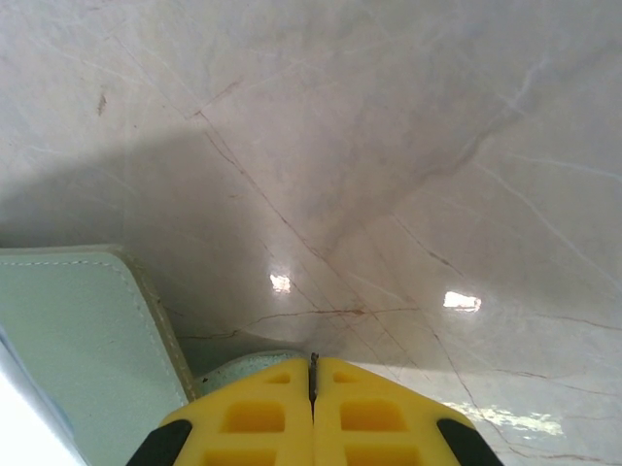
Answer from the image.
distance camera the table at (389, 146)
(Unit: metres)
0.074 m
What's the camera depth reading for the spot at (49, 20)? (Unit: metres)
0.080 m
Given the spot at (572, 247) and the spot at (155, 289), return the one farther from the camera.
The spot at (155, 289)
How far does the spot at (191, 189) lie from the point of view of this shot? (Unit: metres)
0.089 m
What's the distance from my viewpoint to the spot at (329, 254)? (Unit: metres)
0.088 m
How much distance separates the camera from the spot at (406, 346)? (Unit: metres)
0.093 m
